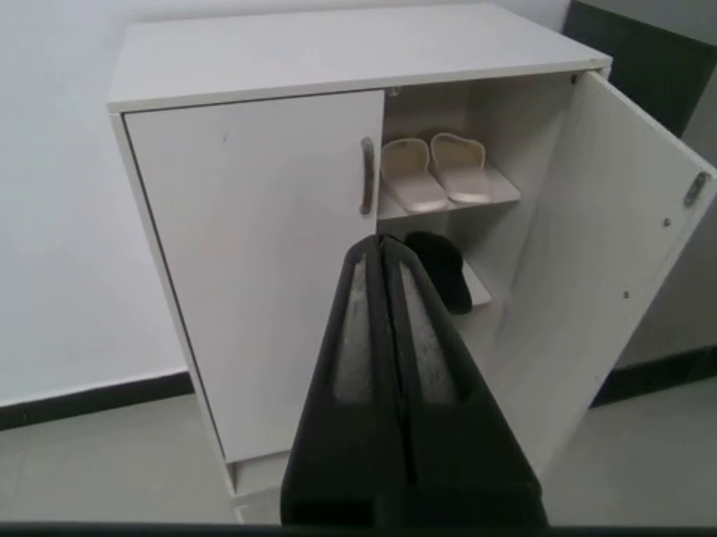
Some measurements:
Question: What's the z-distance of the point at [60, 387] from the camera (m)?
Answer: The depth of the point at [60, 387] is 0.906 m.

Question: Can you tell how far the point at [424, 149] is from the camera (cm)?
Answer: The range from the camera to the point at [424, 149] is 68.6 cm.

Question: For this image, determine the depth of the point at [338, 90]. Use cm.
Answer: From the viewpoint of this photo, the point at [338, 90] is 43.4 cm away.

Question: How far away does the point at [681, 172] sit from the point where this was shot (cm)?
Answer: The range from the camera to the point at [681, 172] is 43.3 cm.

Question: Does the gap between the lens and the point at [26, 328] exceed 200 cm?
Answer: No.

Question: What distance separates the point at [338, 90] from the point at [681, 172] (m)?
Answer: The Euclidean distance from the point at [338, 90] to the point at [681, 172] measures 0.306 m.

